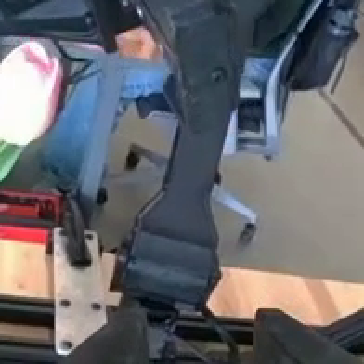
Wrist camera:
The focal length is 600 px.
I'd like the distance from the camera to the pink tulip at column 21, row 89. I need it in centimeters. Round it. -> Approximately 29 cm.
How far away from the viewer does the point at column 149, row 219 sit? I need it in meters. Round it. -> About 0.49 m.
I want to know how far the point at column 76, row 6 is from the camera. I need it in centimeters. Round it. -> The camera is 24 cm from the point at column 76, row 6.
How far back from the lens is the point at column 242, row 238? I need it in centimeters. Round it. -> Around 241 cm.
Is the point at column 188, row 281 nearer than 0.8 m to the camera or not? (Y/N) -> Y
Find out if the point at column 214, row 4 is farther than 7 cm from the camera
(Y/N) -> Y
